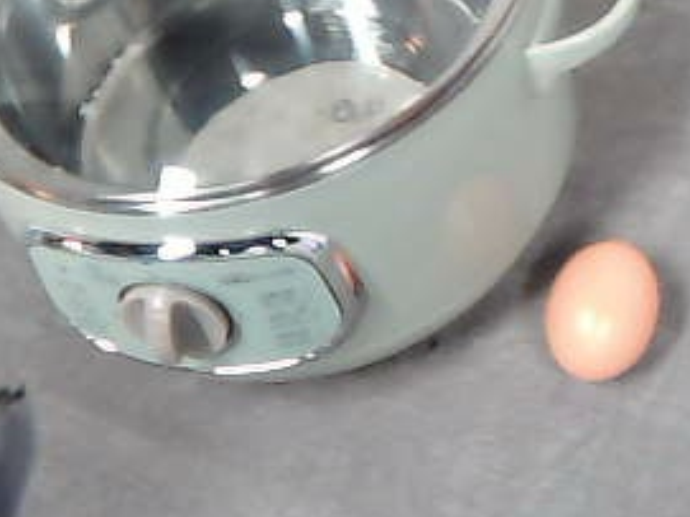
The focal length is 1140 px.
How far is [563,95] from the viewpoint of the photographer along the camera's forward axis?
0.44m

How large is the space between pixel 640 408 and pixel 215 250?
0.18 metres

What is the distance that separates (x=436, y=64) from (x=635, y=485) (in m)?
0.21

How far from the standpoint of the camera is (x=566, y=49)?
39.7cm

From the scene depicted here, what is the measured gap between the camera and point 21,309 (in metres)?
0.54

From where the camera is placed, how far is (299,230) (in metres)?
0.39

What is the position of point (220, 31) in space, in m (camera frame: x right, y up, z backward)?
(-0.058, 0.105, -0.534)

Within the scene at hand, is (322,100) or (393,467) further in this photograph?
(322,100)

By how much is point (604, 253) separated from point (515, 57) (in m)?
0.09

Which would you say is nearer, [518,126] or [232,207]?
[232,207]

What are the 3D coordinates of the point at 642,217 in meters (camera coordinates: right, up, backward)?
(0.129, 0.018, -0.489)

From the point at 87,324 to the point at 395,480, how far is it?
130 mm

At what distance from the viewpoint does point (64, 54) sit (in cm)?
50.5

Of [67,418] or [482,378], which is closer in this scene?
[482,378]

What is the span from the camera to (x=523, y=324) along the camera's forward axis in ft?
1.55

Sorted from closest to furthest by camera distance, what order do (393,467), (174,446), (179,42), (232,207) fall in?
(232,207), (393,467), (174,446), (179,42)

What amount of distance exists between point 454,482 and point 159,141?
0.690 feet

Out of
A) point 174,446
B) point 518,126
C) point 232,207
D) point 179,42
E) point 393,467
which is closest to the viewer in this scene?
point 232,207

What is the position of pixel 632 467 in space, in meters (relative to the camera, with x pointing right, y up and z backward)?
(0.108, -0.079, -0.428)

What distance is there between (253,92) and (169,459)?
176 mm

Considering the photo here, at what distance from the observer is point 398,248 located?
0.41 meters

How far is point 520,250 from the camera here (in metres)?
0.46

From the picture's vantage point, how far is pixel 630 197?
49.7cm
